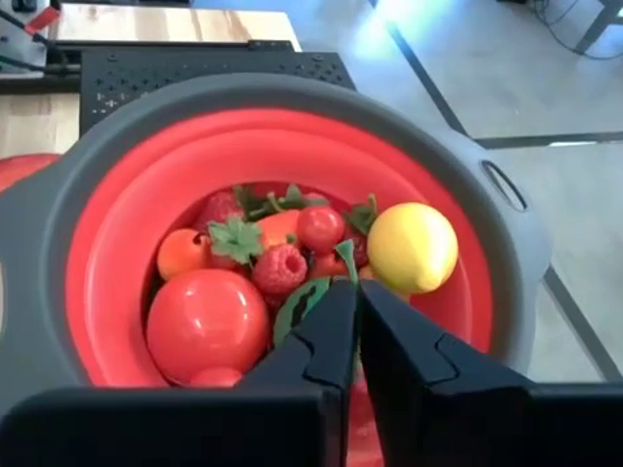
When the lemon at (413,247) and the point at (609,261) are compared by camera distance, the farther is the point at (609,261).
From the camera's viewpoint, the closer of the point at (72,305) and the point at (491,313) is the point at (72,305).
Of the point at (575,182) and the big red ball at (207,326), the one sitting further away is the point at (575,182).
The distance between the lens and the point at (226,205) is 23 cm.
